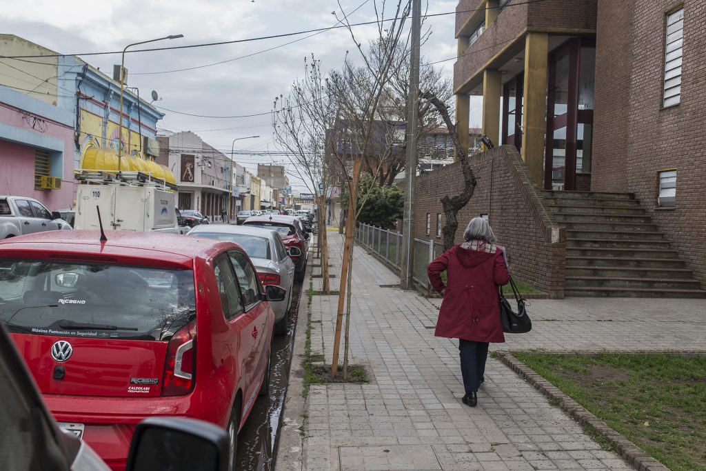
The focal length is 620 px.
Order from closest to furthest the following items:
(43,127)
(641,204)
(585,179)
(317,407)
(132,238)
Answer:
(132,238)
(317,407)
(641,204)
(585,179)
(43,127)

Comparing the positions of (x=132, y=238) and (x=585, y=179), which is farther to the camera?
(x=585, y=179)

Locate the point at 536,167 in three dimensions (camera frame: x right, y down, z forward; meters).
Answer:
(5.74, -2.11, 19.27)

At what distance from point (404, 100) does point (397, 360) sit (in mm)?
22069

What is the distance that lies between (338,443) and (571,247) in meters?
10.5

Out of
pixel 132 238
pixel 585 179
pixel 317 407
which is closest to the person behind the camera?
pixel 132 238

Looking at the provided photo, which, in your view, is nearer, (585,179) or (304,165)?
(304,165)

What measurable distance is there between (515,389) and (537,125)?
14.4 m

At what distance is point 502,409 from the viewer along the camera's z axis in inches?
222

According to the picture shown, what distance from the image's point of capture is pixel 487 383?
6473mm

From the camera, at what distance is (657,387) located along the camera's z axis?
20.5ft

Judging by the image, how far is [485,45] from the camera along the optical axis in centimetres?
2347

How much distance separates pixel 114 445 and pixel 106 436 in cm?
6

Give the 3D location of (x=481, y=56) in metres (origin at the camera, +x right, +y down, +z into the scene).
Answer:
(5.02, -7.01, 24.09)

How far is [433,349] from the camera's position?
804 cm

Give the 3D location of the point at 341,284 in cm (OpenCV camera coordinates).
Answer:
(-12, 54, 675)

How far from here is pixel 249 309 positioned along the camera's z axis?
4840 mm

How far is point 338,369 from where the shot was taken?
22.5ft

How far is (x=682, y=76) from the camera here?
43.8 ft

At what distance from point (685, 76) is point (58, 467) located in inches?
580

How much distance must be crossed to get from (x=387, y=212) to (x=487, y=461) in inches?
974

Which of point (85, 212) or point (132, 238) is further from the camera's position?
point (85, 212)

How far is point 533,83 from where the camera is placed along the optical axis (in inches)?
749
